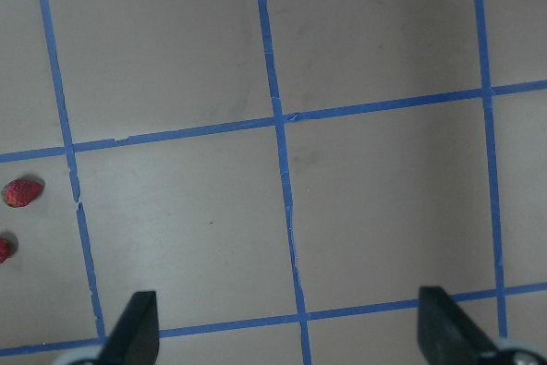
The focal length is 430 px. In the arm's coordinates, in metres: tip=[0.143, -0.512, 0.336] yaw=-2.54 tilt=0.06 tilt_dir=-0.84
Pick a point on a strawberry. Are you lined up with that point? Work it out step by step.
Strawberry: pixel (20, 191)
Spot straight below the gripper: (269, 182)
Gap right in the picture ≈ -0.275 m
Gap up in the picture ≈ 0.000 m
Picture right, in the arm's axes = (cos(yaw), sin(yaw)) = (cos(-2.54), sin(-2.54)) = (-0.824, -0.566)
Picture up, in the arm's axes = (-sin(yaw), cos(yaw)) = (0.566, -0.824)
Move = gap right × picture right + gap up × picture up = -0.275 × (-0.824, -0.566) + 0.000 × (0.566, -0.824) = (0.227, 0.156) m
Goal = tip + move = (0.143, -0.512) + (0.227, 0.156) = (0.370, -0.356) m
Distance to move = √(0.227² + 0.156²) = 0.275 m
Lined up (within 0.02 m)? 0.275 ≥ 0.02, so no
